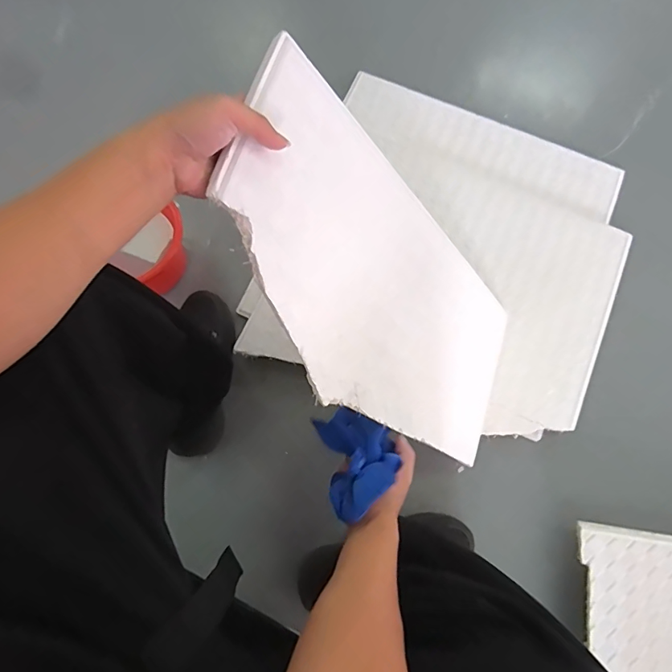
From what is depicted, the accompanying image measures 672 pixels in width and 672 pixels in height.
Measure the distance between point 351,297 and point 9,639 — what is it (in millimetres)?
378

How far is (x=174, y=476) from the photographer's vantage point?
2.493 feet

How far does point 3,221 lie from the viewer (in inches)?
12.03

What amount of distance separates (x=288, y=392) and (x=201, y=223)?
0.382 m

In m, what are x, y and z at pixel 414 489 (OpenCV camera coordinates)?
(0.135, 0.265, 0.781)

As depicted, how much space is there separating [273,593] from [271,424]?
257mm

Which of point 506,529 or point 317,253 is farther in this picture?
point 506,529

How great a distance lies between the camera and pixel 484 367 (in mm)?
719

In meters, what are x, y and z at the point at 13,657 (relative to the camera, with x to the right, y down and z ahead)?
(-0.204, 0.203, 0.287)

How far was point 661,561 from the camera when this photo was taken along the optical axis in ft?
2.262

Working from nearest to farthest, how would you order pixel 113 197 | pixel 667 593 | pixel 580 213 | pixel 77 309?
pixel 113 197 → pixel 77 309 → pixel 667 593 → pixel 580 213

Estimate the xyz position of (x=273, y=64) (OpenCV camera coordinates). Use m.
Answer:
(-0.055, -0.239, 0.400)

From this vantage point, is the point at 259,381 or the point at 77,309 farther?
the point at 259,381

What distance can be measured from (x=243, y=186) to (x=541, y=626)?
0.461m

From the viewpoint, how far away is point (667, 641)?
665mm

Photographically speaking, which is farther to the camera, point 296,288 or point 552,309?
point 552,309

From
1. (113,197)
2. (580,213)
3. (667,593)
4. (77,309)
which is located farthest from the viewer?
(580,213)

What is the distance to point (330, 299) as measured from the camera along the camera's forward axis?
0.459 meters

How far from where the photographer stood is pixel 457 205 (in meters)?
0.876

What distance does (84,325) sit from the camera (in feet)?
1.316

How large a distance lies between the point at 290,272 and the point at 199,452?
46.9 cm

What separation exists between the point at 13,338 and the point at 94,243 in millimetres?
84

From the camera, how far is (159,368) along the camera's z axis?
0.485 meters
